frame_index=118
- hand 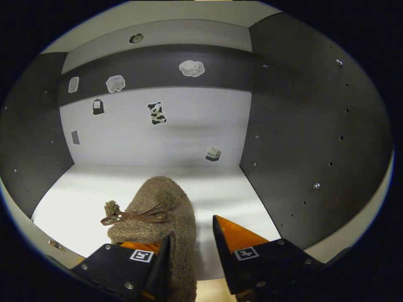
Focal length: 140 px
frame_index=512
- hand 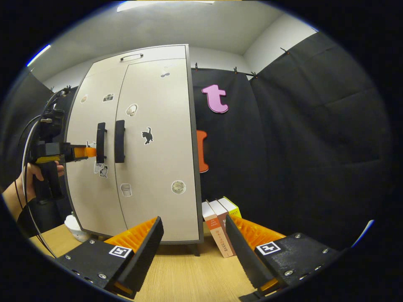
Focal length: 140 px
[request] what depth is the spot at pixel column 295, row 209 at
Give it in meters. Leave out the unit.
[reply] 0.584
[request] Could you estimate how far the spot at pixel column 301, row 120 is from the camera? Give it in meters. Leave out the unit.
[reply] 0.607
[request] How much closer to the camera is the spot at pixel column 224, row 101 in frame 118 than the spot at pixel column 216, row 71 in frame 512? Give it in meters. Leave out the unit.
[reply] 0.734
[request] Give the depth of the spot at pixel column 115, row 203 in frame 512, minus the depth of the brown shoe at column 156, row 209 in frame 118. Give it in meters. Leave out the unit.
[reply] 0.232
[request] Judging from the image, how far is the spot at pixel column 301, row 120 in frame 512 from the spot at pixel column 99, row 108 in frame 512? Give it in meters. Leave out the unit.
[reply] 0.996
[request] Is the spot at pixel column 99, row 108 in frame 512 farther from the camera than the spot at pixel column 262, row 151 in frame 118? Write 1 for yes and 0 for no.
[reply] 1
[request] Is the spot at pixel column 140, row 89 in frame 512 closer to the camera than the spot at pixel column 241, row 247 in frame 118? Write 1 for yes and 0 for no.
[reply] 0
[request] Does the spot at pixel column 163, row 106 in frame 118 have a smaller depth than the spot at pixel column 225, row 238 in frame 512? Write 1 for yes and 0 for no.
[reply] 1
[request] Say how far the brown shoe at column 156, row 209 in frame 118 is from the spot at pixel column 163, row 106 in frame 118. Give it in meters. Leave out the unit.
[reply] 0.222
